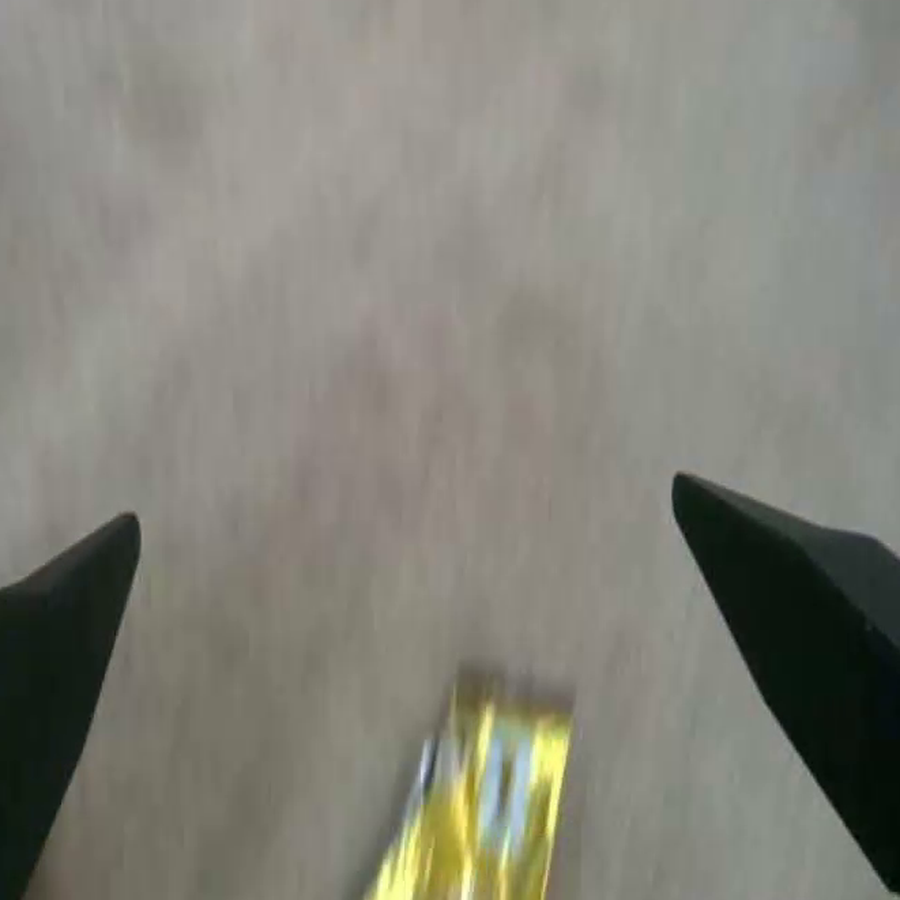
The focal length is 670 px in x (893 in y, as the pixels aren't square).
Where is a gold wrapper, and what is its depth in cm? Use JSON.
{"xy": [484, 801], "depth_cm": 28.5}
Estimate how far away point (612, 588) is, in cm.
35.3
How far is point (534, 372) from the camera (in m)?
0.41
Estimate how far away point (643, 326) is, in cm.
43.5
